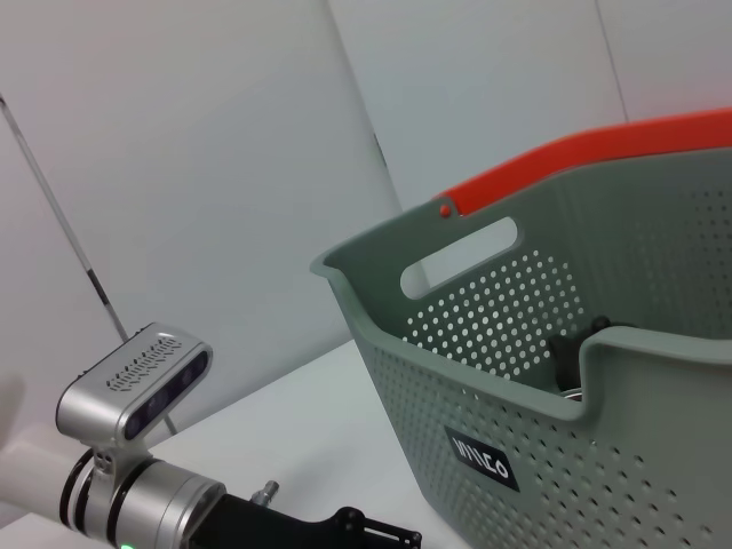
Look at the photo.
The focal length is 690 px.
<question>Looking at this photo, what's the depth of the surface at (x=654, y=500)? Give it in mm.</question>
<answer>245mm</answer>
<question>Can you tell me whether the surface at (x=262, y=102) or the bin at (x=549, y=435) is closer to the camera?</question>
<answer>The bin at (x=549, y=435)</answer>
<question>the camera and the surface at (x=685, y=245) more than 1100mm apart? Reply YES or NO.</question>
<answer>NO</answer>
